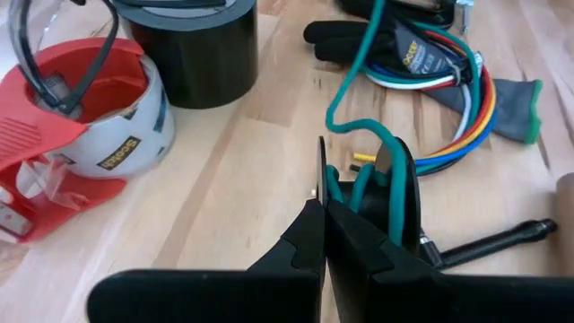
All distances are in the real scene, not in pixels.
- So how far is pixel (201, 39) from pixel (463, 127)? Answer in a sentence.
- The distance separating pixel (201, 39) and pixel (463, 127) is roughly 22.9 centimeters.
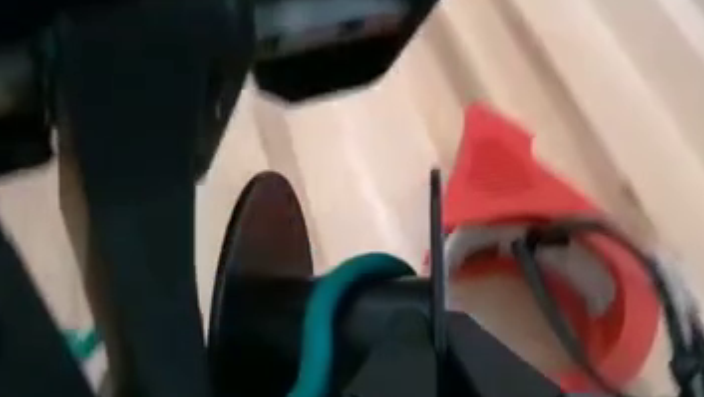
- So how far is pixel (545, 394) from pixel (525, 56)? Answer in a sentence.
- The distance separating pixel (545, 394) and pixel (525, 56) is roughly 33.7 centimeters.
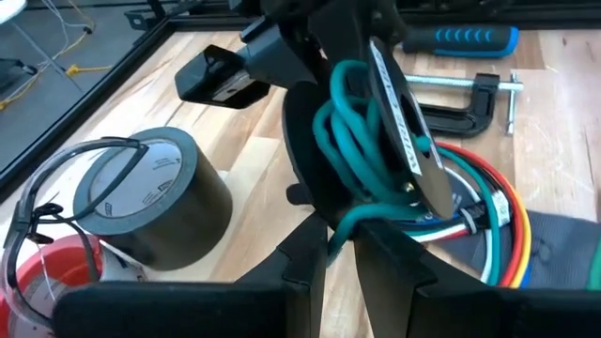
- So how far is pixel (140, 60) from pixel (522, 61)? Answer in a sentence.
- The distance separating pixel (140, 60) and pixel (522, 61) is roughly 55.3 centimeters.
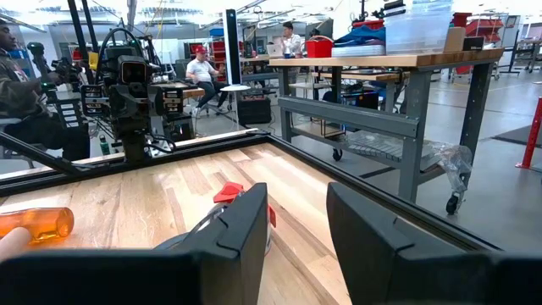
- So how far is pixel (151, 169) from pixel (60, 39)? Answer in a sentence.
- The distance separating pixel (151, 169) and pixel (60, 39) is roughly 454.1 centimeters.
